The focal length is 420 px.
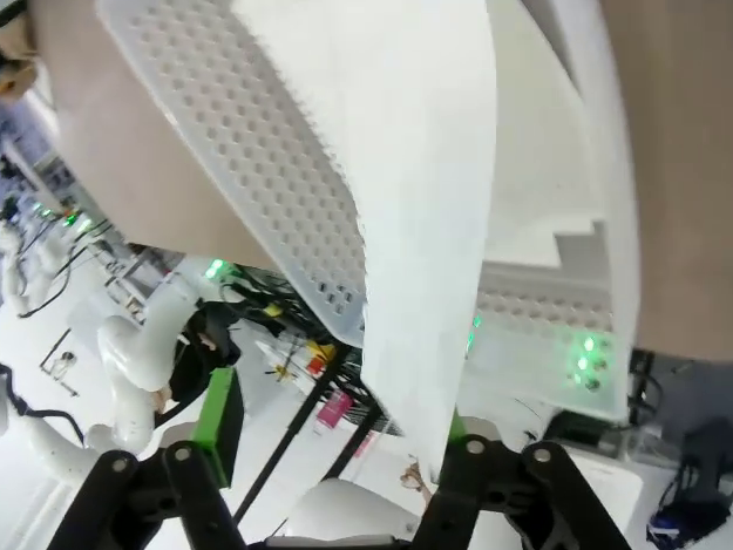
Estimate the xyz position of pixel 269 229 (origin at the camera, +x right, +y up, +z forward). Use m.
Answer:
(-0.062, 0.029, 0.265)

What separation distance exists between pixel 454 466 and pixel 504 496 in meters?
0.015

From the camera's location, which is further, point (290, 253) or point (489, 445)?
point (290, 253)

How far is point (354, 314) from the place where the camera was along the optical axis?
32.1 cm

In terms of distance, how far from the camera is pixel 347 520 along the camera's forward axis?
37.0 cm

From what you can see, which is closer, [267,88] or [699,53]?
[699,53]

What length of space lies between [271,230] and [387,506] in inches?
12.02

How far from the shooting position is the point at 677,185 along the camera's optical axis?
15.2 cm

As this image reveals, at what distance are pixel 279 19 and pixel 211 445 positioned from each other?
21.5 cm

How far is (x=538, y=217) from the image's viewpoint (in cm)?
20.9

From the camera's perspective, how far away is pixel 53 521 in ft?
10.923

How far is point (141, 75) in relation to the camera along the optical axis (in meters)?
0.191

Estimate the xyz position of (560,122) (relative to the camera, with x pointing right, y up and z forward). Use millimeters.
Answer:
(84, 66, 163)

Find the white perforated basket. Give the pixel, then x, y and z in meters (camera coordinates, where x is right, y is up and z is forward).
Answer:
(259, 169), at (-0.066, 0.066, 0.253)

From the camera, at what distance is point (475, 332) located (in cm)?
25.9

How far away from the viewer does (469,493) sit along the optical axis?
84 millimetres

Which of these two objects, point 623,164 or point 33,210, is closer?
point 623,164

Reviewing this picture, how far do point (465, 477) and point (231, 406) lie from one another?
7.4 cm
